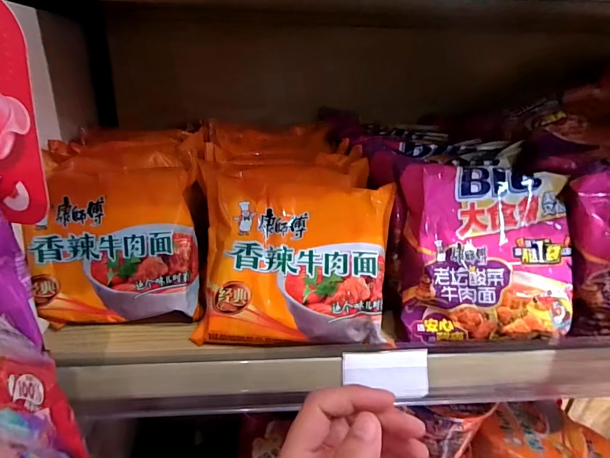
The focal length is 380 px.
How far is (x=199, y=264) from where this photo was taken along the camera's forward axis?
0.350 metres

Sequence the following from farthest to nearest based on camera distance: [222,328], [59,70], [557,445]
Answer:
[557,445] > [59,70] > [222,328]

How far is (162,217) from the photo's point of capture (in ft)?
1.048

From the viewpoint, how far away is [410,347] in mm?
328

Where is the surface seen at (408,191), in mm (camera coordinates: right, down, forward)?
(89, -33, 340)

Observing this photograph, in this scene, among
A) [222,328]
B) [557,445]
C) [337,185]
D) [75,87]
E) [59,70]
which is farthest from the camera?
[557,445]

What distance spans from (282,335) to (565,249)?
256mm

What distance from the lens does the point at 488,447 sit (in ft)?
1.661

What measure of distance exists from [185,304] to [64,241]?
12.0cm

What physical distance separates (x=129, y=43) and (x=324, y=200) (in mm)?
374

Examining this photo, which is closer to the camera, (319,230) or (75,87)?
(319,230)

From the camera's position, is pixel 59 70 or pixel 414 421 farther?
pixel 59 70

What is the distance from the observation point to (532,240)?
0.339 metres

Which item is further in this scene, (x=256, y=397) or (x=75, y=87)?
(x=75, y=87)

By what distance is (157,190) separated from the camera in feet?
1.051

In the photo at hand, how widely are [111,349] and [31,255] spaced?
11.0 cm

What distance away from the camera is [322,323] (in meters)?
0.305

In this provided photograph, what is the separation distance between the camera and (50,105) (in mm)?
379

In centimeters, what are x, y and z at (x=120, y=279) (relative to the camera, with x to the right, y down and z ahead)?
(-16.2, 4.5, 31.5)

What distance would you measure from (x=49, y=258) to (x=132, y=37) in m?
0.337

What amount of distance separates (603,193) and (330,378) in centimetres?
28.0

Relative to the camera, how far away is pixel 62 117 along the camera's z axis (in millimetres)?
403

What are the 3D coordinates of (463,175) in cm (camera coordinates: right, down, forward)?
(13.4, -4.6, 33.8)
